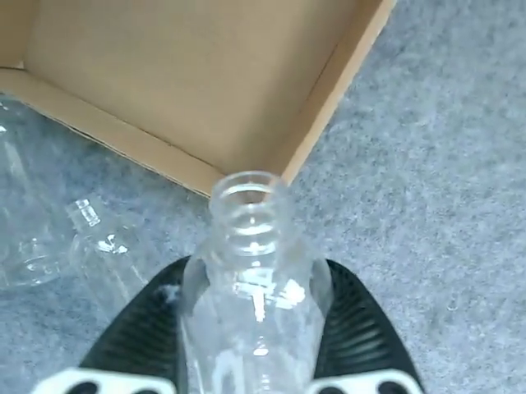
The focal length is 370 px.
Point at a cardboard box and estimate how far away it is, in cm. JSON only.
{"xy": [165, 74], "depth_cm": 19.4}
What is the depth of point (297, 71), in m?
0.20
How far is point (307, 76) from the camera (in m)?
0.20
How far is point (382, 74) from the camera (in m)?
0.20
